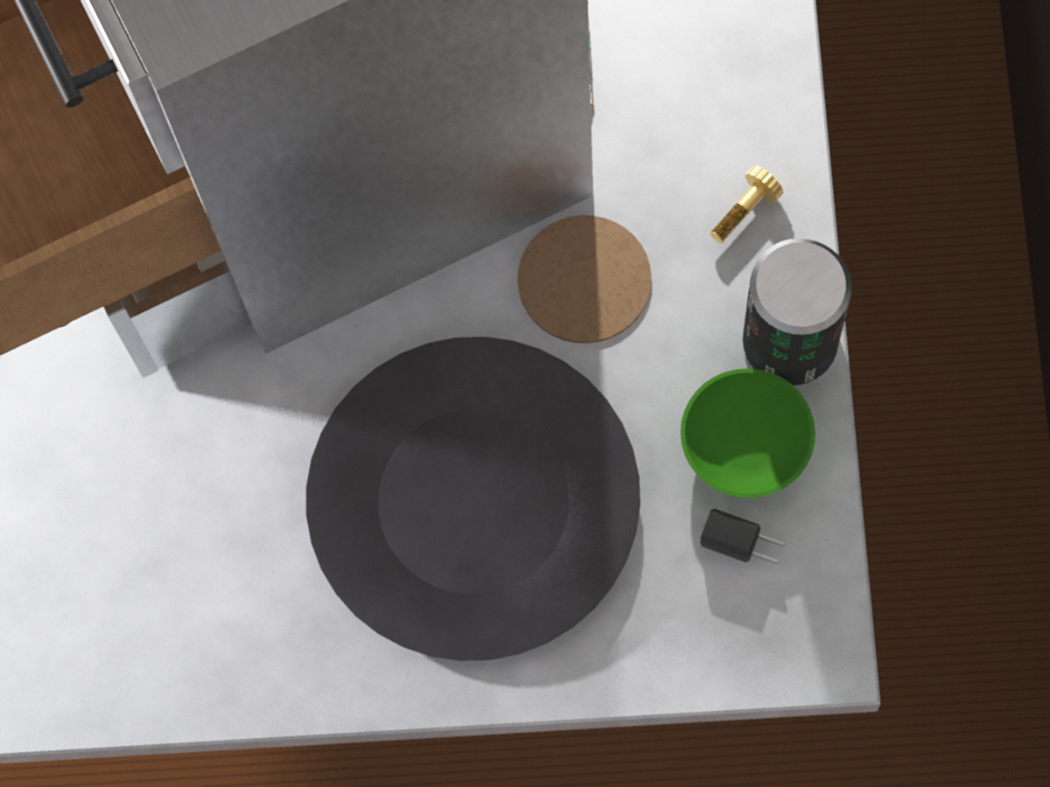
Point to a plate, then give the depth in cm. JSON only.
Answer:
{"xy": [472, 498], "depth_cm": 186.0}

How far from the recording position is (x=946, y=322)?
273.2 cm

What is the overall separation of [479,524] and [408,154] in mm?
287

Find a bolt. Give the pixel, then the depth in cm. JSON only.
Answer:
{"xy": [748, 201], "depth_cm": 189.9}

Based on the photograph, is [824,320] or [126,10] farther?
[824,320]

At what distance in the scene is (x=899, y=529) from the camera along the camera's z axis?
267.2 centimetres

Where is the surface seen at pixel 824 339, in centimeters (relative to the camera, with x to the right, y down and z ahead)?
(19.6, -3.5, 179.1)

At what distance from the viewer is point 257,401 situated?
189.0 centimetres

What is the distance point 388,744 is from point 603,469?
0.84m

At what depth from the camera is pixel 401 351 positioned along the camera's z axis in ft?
6.22

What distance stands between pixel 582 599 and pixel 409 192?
29.8 cm

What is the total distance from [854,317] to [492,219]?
93.5 centimetres

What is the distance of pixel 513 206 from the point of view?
1.87m

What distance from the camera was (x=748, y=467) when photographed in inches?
73.22

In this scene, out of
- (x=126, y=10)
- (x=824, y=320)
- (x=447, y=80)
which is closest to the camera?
(x=126, y=10)

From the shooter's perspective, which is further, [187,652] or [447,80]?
[187,652]

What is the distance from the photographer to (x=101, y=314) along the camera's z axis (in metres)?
1.91

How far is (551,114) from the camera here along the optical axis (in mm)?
1752

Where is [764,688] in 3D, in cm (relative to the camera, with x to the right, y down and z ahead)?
(15.9, 19.7, 182.0)
